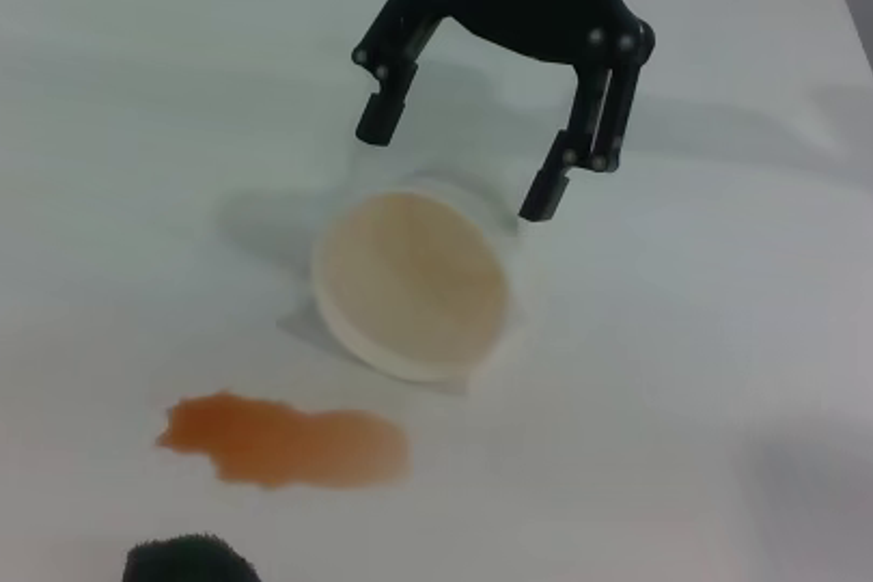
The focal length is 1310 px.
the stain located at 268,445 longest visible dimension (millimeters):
79
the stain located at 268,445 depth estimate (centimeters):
43
